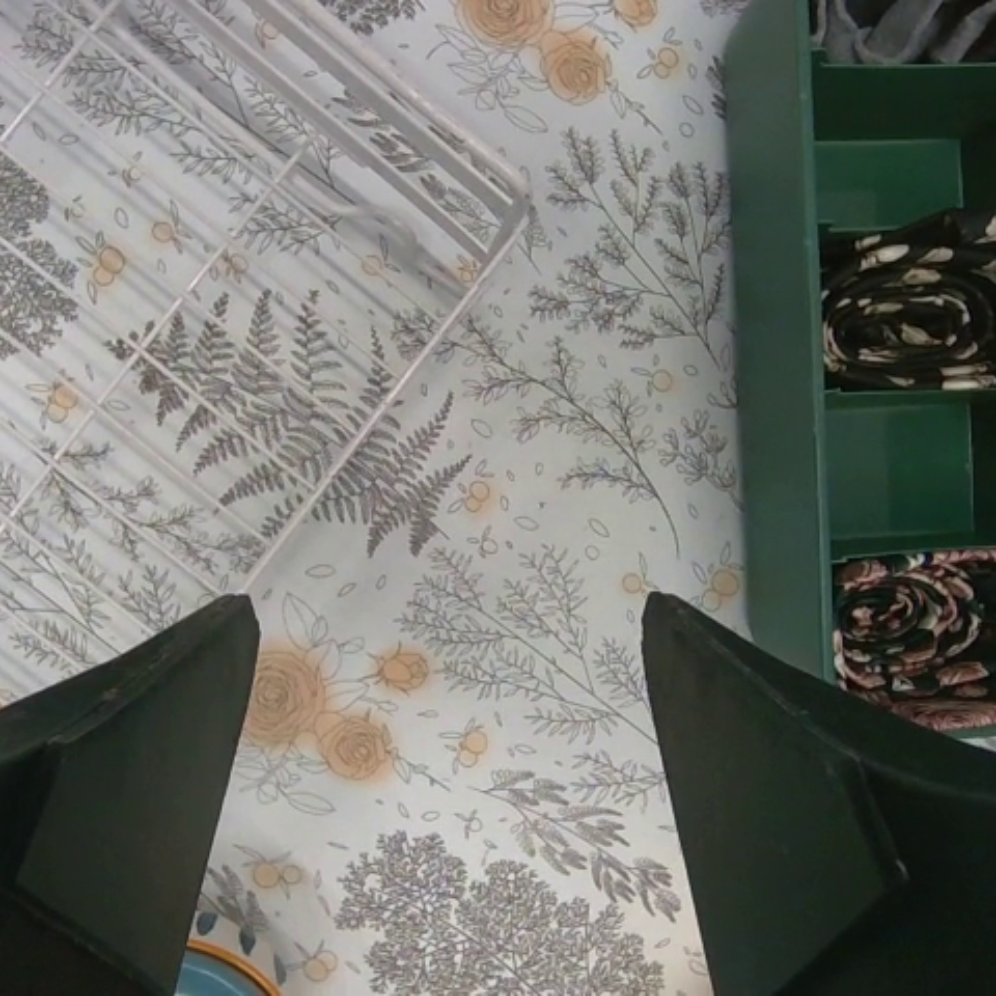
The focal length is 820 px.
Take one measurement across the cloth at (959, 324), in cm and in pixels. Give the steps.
Actual span ≈ 6.2 cm
Edge pixels: (959, 212), (959, 389)
Span in pixels = 389 - 212 = 177 px
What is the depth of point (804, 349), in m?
0.282
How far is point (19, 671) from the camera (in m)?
0.339
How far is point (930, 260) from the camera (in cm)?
30.6
